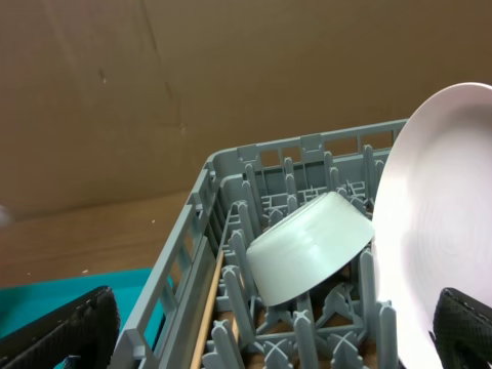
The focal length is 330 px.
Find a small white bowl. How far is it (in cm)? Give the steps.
Location: (313, 242)
Edges: (255, 282), (358, 212)
Size in the image = √((358 - 255)² + (282 - 212)²) = 125 px
Physical size ≈ 9.8 cm
Depth = focal length × physical size / size in the image = 330 × 9.8 / 125 = 25.9 cm
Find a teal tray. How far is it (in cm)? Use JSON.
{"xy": [18, 303], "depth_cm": 40.7}
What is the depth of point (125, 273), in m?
0.40
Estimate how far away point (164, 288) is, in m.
0.25
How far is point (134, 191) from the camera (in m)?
0.64
